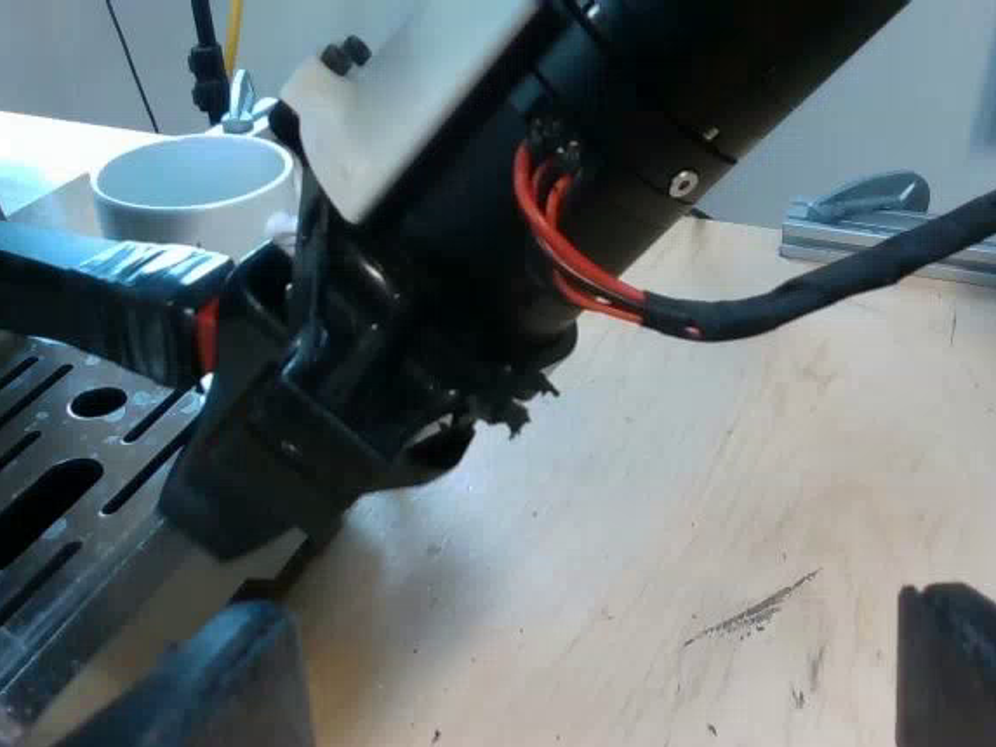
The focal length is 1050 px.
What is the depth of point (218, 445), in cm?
22.7
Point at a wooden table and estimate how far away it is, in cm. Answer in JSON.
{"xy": [692, 504], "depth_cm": 41.8}
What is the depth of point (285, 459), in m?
0.225
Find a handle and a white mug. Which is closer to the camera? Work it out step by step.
Handle: at (101, 287), depth ≈ 22.9 cm
White mug: at (188, 183), depth ≈ 47.4 cm
Compare the depths: 22.9 < 47.4
Answer: handle
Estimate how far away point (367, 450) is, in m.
0.221
